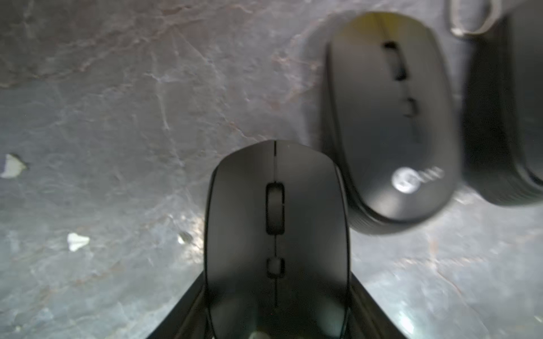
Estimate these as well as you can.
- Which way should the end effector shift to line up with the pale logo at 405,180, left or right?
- Right, no doubt.
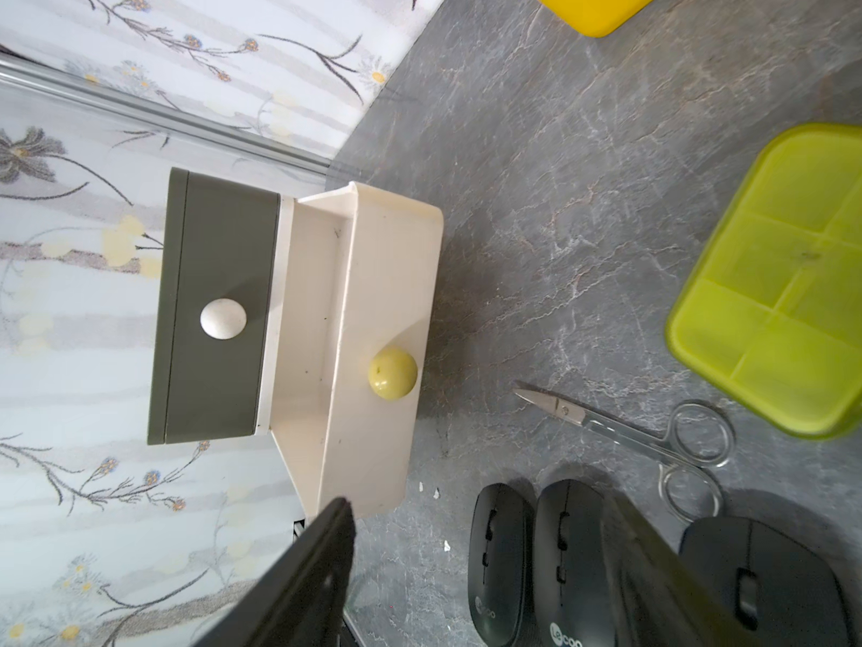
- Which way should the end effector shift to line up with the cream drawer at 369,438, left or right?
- Left, no doubt.
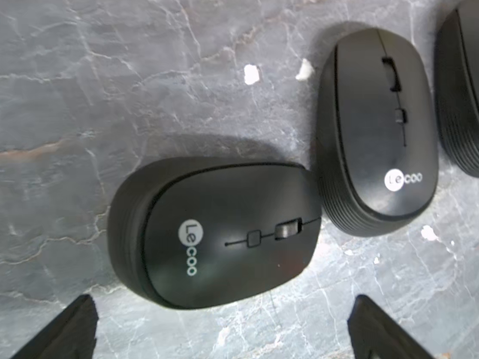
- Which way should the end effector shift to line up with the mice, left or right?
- Right, no doubt.
